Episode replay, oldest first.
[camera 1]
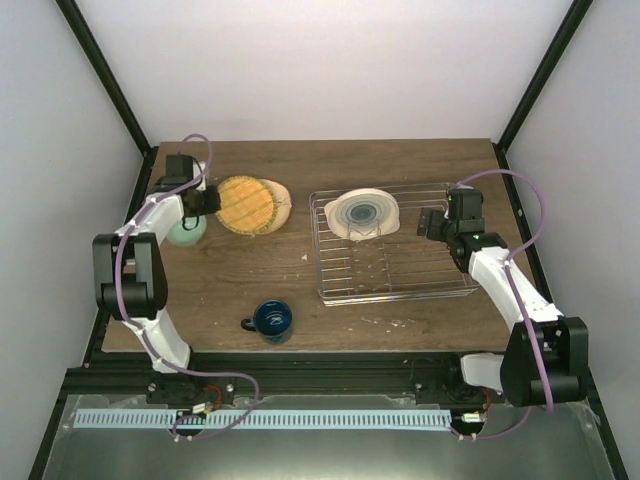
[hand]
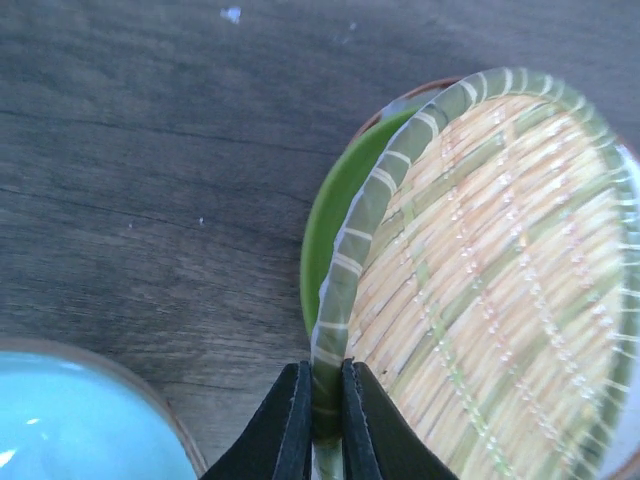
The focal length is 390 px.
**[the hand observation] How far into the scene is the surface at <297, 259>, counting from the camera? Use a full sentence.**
Relative to the camera, the surface at <297, 259> sits at a depth of 19 cm.

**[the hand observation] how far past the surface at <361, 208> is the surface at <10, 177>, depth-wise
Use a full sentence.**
The camera's distance to the surface at <10, 177> is greater than its distance to the surface at <361, 208> by 8 cm.

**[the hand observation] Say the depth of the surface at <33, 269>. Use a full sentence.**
Looking through the camera, the surface at <33, 269> is about 16 cm away.

